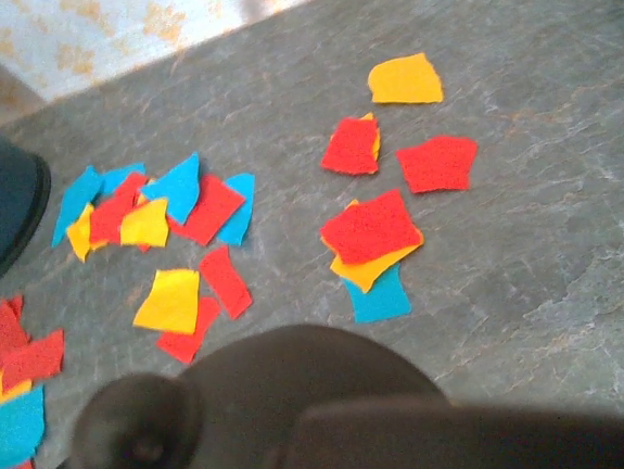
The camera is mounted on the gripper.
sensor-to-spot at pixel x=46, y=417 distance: 35.8 centimeters
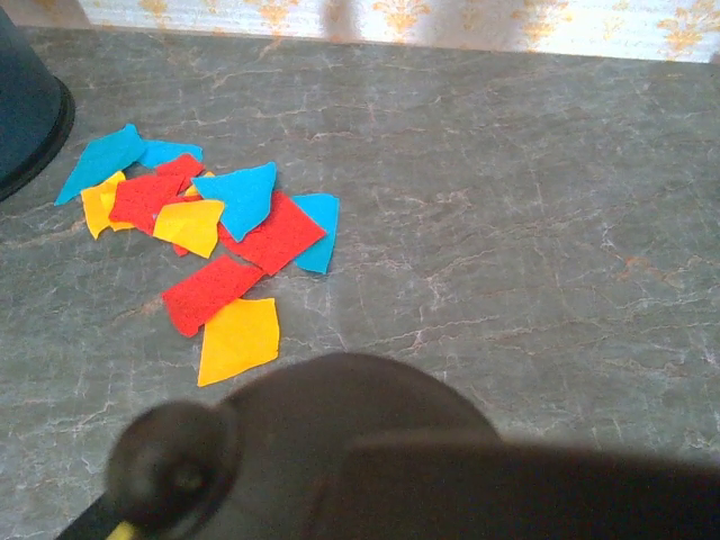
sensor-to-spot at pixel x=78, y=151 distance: 41.2 centimeters
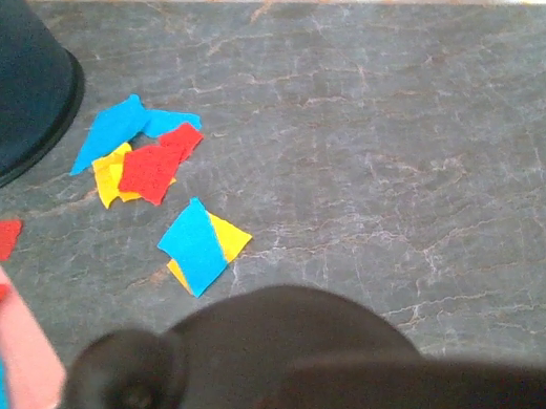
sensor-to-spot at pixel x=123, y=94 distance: 44.3 centimeters
